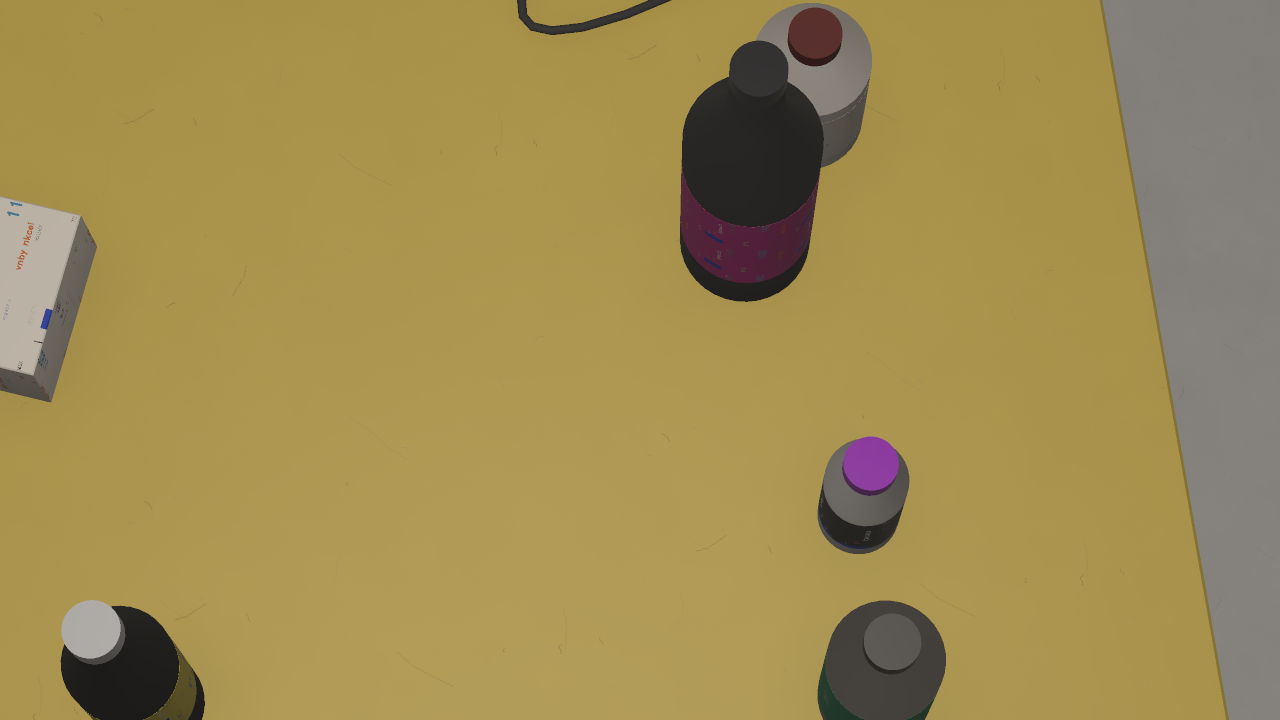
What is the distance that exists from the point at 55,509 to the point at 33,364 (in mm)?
95

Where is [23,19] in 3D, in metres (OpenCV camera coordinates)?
(-0.367, -0.203, 2.164)

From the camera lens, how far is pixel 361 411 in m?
2.102

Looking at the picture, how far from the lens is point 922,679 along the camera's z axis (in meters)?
1.926

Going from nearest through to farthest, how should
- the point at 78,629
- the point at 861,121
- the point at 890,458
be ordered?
the point at 78,629, the point at 890,458, the point at 861,121

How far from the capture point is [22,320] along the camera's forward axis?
2050 mm

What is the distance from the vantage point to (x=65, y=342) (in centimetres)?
210.4

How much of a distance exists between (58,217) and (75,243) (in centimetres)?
1.8

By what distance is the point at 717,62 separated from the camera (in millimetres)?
2156

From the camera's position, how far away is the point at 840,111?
2047 millimetres

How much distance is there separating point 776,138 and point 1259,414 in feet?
3.624

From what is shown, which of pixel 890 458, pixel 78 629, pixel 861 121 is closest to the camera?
pixel 78 629

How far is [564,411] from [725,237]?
16.7 centimetres

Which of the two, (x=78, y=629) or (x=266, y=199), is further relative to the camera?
(x=266, y=199)

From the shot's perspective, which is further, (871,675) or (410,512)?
(410,512)

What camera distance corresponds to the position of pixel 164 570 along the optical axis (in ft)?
6.821

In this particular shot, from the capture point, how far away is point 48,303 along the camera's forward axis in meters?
2.053

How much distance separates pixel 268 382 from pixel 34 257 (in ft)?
0.504

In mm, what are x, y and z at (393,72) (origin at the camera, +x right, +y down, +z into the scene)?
(-146, -170, 2155)

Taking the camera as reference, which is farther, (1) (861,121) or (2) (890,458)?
(1) (861,121)

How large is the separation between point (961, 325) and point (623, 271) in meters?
0.199

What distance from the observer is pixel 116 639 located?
1834 mm

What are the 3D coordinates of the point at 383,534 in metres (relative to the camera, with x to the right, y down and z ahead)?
(-0.147, 0.100, 2.084)
